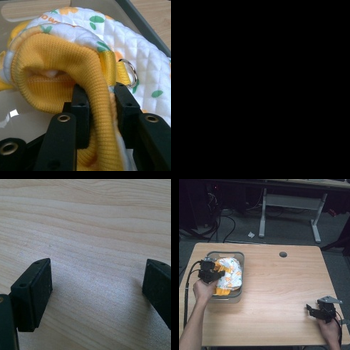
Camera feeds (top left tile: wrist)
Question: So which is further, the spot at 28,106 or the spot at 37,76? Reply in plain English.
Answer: I think the spot at 28,106.

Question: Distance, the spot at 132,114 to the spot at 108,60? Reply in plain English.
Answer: Approximately 3.4 cm.

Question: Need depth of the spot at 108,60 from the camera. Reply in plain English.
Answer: Depth: 9.1 cm.

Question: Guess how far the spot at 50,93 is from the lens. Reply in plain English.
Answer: 9.9 cm.

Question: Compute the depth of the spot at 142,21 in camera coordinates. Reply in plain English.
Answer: Looks like 16.7 cm.

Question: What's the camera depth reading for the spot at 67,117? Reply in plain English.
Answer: Looks like 7.2 cm.

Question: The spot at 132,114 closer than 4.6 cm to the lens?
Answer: no

